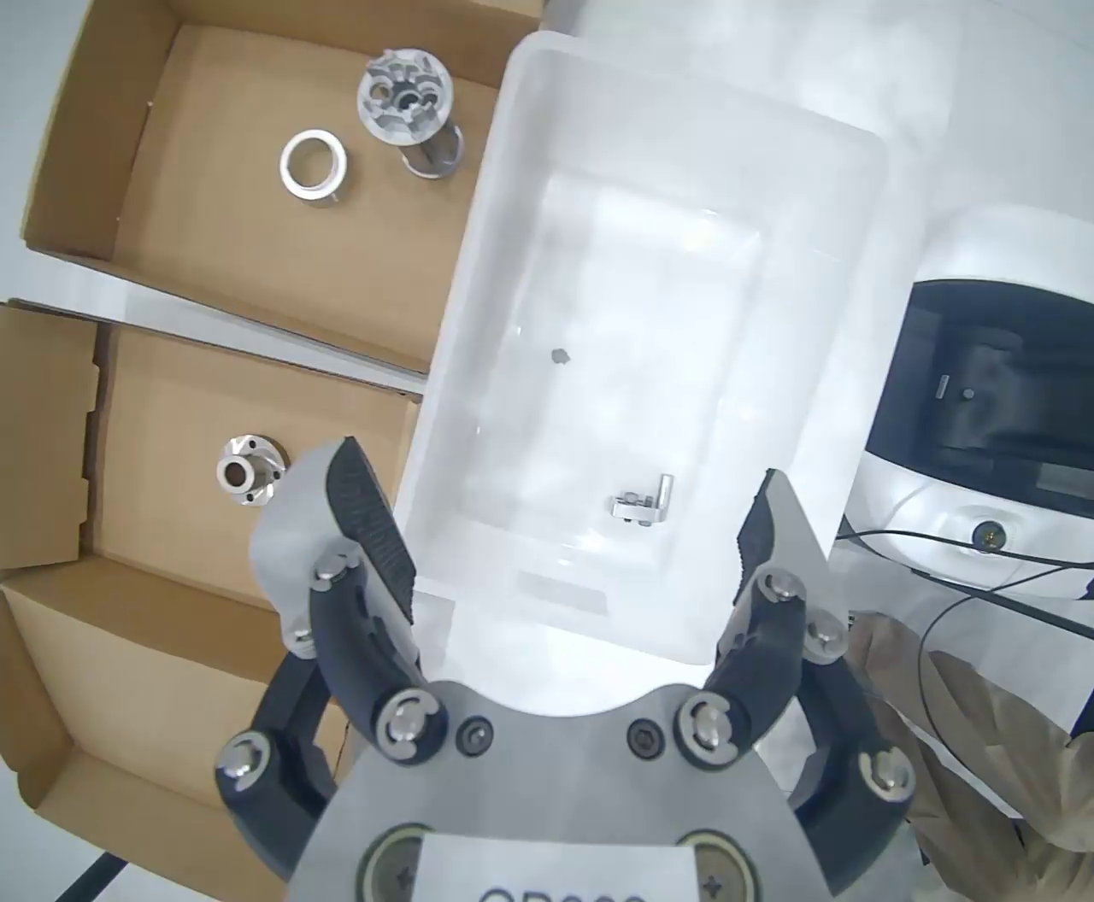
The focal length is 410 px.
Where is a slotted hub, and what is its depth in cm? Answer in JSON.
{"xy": [408, 96], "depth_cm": 23.7}
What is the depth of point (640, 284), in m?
0.293
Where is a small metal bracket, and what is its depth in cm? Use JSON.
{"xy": [644, 502], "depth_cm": 31.5}
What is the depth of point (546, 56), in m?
0.203
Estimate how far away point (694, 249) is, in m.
0.288
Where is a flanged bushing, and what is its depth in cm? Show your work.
Position in the image: (246, 471)
Edge pixels: (233, 498), (266, 437)
Size in the image = √((266 − 233)² + (498 − 437)²) = 69 px
True size ≈ 5.6 cm
Depth = focal length × true size / size in the image = 410 × 5.6 / 69 = 33.3 cm
